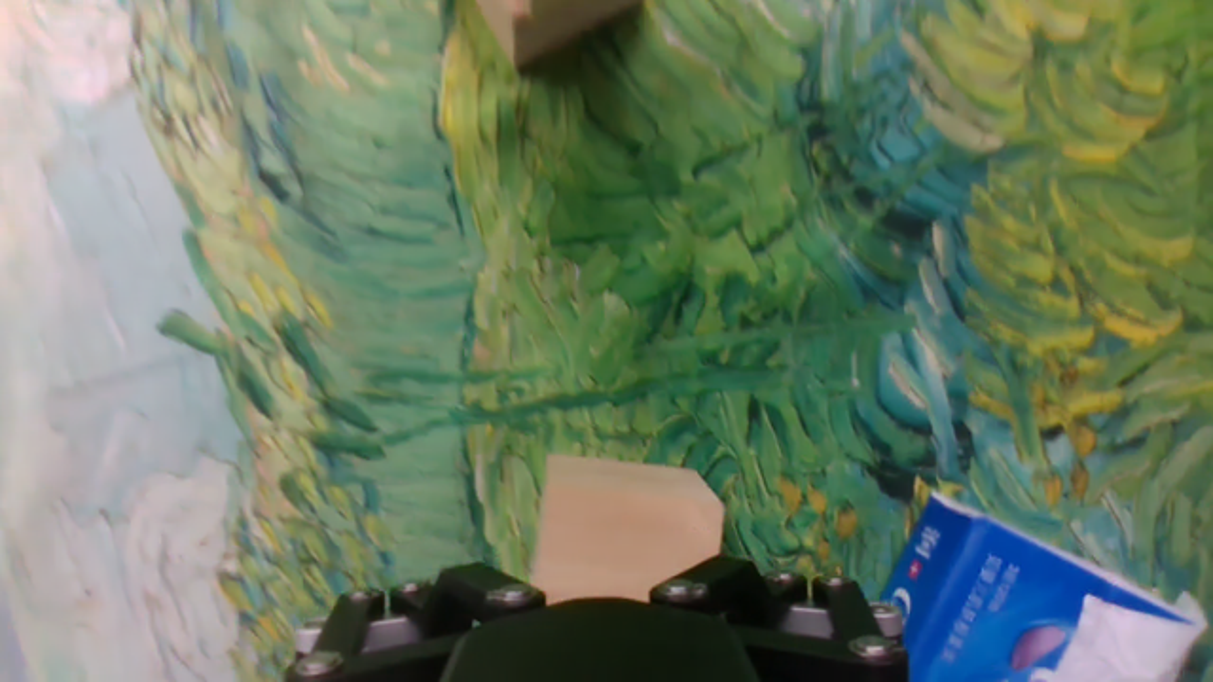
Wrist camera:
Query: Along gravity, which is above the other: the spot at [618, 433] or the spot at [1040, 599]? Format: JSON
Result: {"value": "spot at [1040, 599]"}
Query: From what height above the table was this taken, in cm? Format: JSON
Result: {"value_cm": 34}
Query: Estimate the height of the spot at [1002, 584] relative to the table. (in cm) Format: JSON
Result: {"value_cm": 4}
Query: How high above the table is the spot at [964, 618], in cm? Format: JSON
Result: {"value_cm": 4}
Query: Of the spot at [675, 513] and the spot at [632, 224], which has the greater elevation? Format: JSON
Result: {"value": "spot at [675, 513]"}
